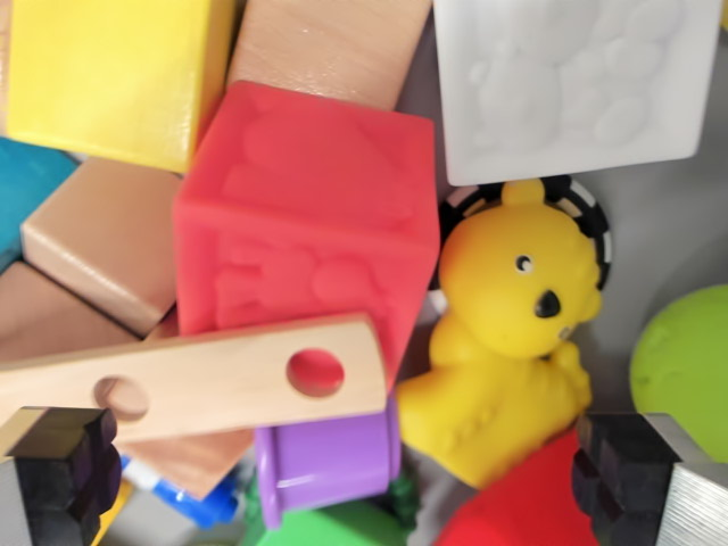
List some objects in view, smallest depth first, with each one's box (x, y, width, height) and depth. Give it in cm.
- red rubber block: [174, 82, 265, 305]; 12.1 cm
- white rubber block: [435, 0, 287, 185]; 12.7 cm
- wooden block: [0, 0, 11, 135]; 13.1 cm
- yellow block: [8, 0, 226, 172]; 13.2 cm
- wooden block: [0, 315, 387, 126]; 13.7 cm
- wooden block: [229, 0, 202, 109]; 14.5 cm
- purple plastic spool: [255, 397, 147, 132]; 15.6 cm
- yellow bear toy: [397, 180, 204, 308]; 15.7 cm
- red rubber block: [436, 431, 162, 115]; 16.1 cm
- wooden block: [22, 158, 159, 179]; 16.4 cm
- green ball: [630, 286, 98, 177]; 16.5 cm
- wooden block: [0, 263, 136, 99]; 17.2 cm
- black and white ring: [429, 175, 183, 138]; 18.0 cm
- wooden block: [117, 309, 136, 189]; 18.4 cm

